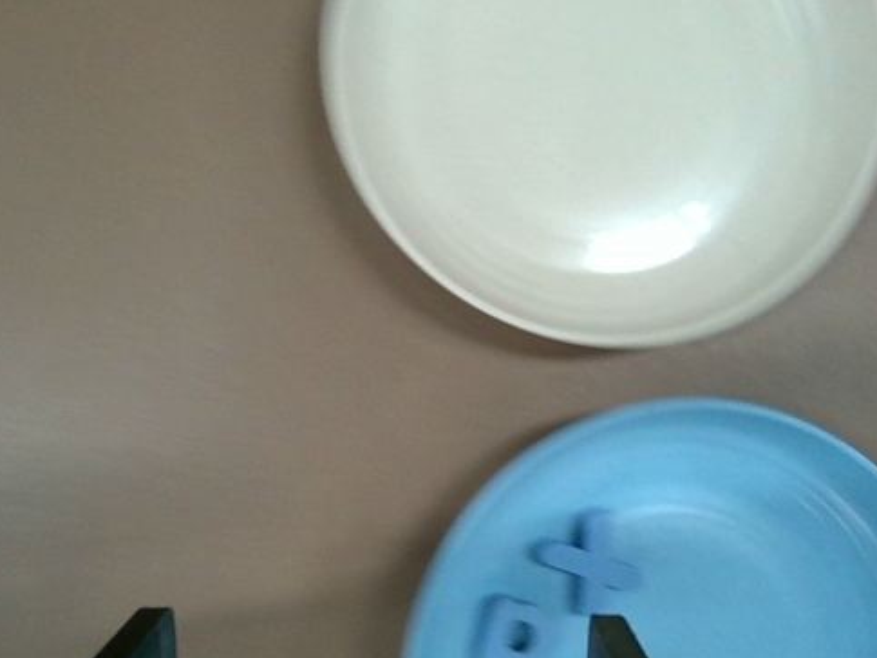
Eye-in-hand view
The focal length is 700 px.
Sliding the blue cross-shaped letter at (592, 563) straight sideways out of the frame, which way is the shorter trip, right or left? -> Right
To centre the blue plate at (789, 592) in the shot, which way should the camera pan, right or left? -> Right
